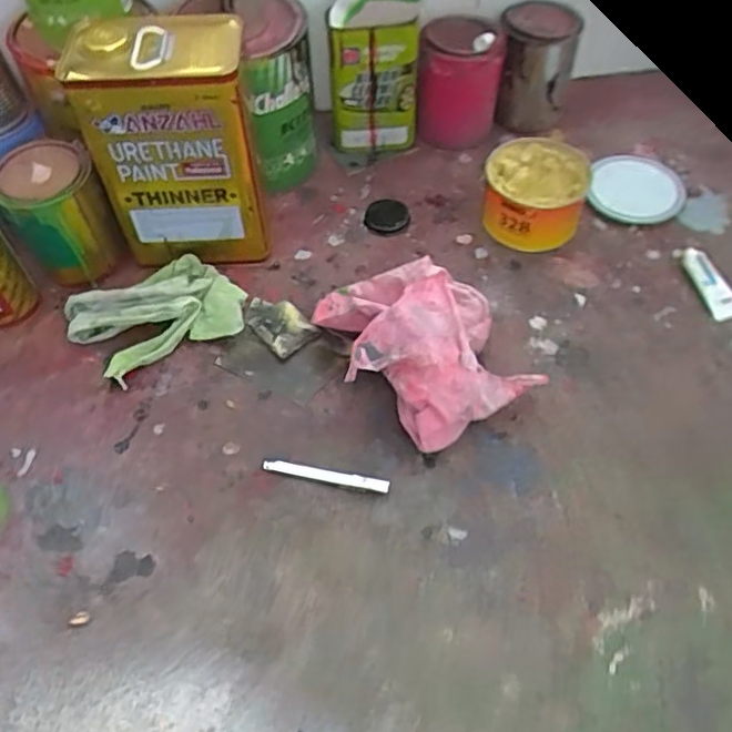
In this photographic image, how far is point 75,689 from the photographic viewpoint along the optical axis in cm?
54.1

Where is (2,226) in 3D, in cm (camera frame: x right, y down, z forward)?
(-39.5, -15.1, 72.3)

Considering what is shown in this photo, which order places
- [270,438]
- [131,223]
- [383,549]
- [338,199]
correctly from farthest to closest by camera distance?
[338,199] → [131,223] → [270,438] → [383,549]

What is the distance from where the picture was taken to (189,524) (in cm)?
62.2

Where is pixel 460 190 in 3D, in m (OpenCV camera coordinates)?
(0.127, -0.236, 0.893)

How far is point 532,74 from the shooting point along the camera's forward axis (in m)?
0.92

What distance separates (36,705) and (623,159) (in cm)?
93.6

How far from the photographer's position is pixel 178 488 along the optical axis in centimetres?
64.4

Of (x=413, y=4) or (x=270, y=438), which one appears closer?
(x=270, y=438)

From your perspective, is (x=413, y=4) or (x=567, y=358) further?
(x=413, y=4)

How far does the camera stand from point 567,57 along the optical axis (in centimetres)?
90.8

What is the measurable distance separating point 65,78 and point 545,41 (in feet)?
1.98

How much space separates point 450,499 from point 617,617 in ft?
0.57

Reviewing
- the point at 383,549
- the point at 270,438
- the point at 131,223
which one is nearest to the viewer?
the point at 383,549

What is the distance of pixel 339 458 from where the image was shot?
65.0cm

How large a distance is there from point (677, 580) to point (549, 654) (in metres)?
0.14

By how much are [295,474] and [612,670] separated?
0.32 meters

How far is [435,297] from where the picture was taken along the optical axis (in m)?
0.69

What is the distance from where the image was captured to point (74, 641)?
22.15 inches

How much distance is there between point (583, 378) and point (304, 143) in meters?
0.46

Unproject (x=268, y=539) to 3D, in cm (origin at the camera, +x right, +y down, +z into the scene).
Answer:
(-9.0, 16.1, 61.5)

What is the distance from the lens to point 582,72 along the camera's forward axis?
3.433 feet

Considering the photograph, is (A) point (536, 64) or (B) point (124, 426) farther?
(A) point (536, 64)
